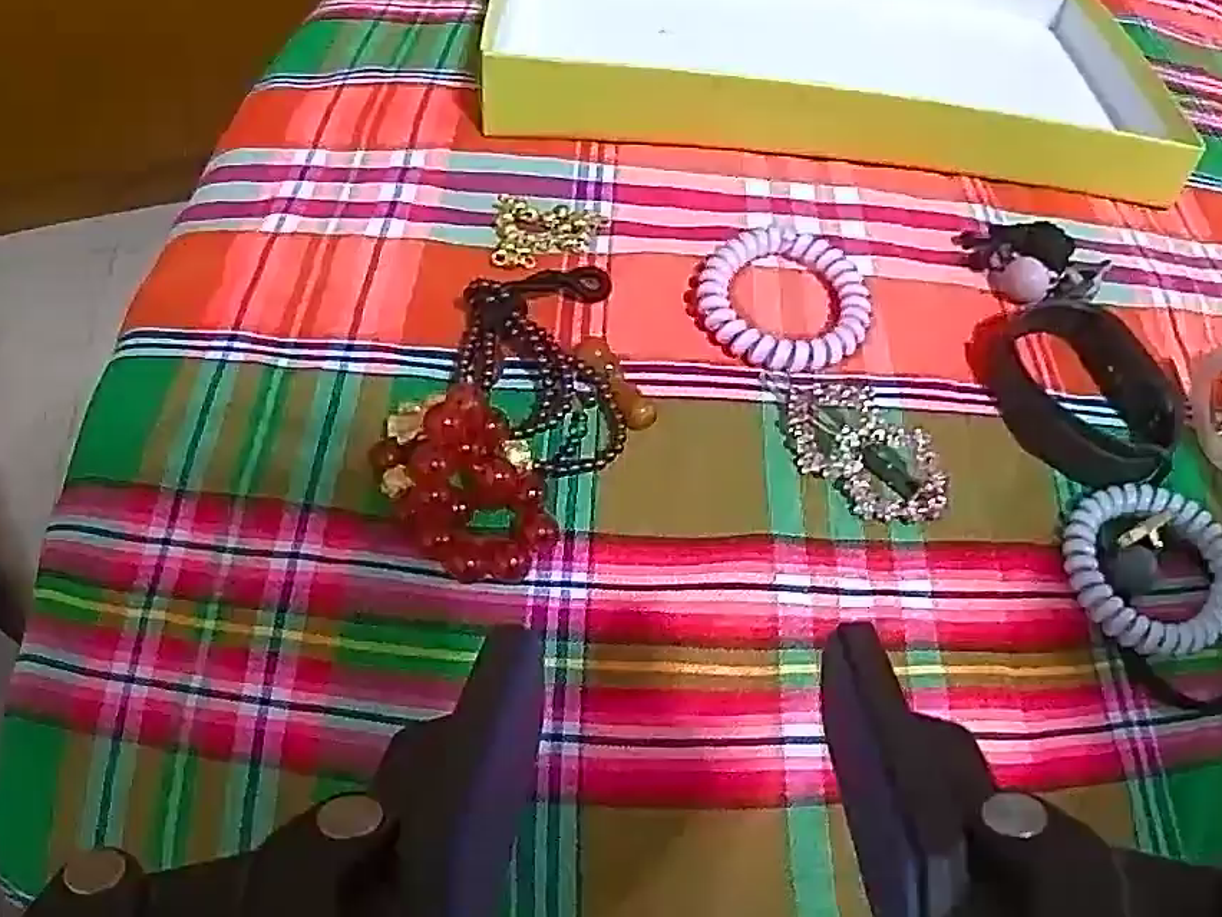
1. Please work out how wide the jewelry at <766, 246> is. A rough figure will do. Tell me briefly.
Best guess: 2 inches.
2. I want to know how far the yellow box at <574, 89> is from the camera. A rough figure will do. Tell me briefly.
Roughly 11 inches.
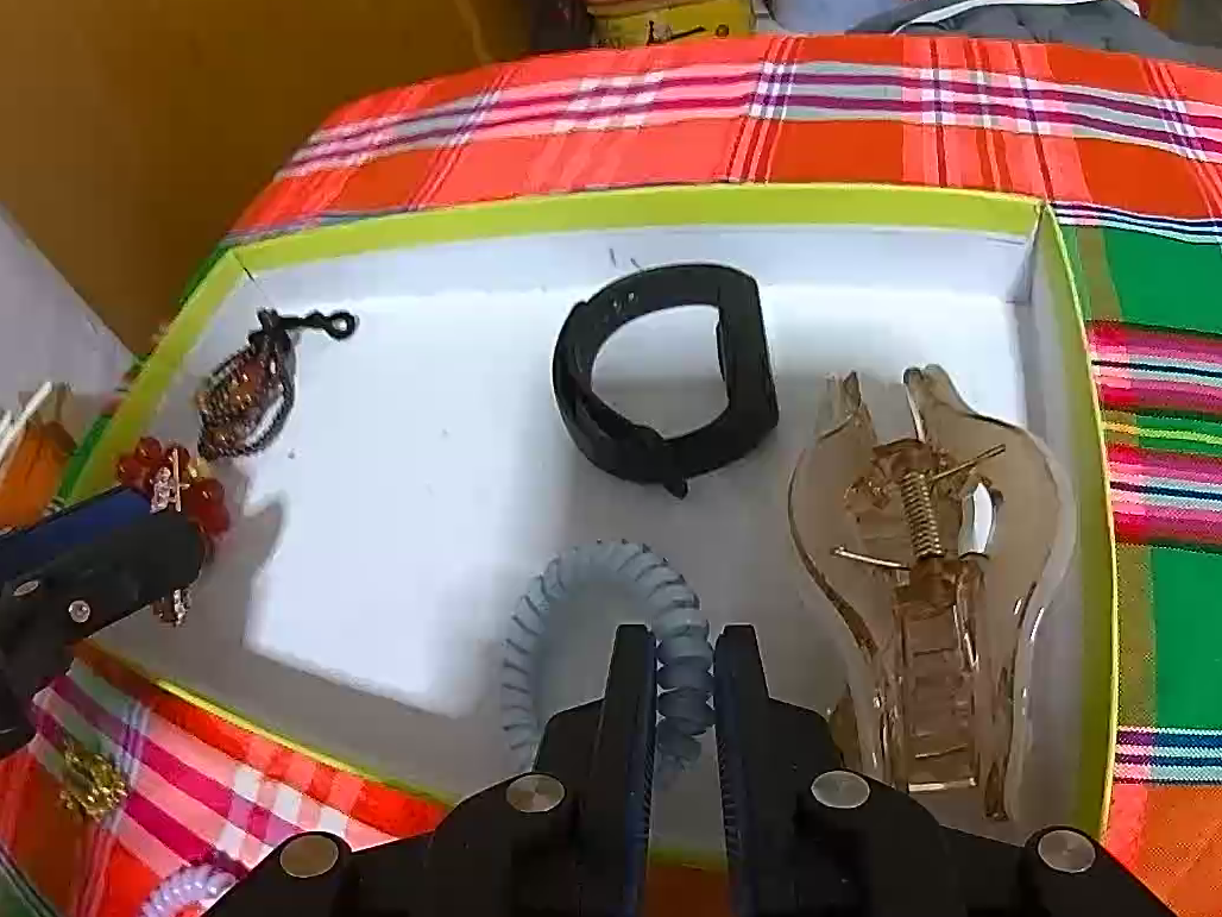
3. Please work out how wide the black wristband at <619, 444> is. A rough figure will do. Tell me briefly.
Best guess: 2 inches.
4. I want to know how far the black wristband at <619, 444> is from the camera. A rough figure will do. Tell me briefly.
Roughly 6 inches.
